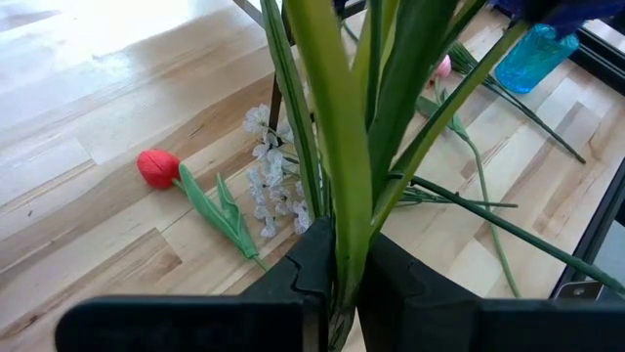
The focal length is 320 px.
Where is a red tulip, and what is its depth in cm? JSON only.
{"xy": [155, 167], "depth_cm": 29.7}
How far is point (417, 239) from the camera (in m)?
0.34
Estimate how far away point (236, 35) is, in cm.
43.3
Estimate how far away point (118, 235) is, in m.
0.29
